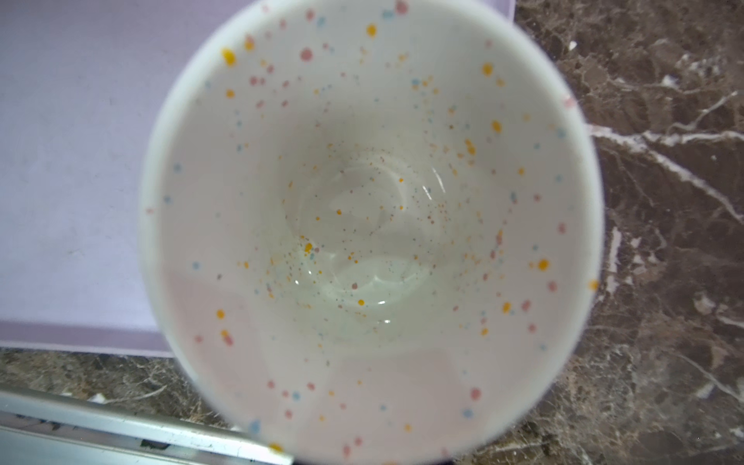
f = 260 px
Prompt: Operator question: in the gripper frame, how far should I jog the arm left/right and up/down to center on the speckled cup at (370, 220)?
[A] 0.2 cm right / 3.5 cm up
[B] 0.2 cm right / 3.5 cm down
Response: [A] 0.2 cm right / 3.5 cm up

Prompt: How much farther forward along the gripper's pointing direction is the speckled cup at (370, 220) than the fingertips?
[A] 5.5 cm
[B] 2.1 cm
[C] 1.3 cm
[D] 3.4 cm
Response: [A] 5.5 cm

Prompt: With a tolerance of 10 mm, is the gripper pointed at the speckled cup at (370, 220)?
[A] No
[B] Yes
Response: [A] No

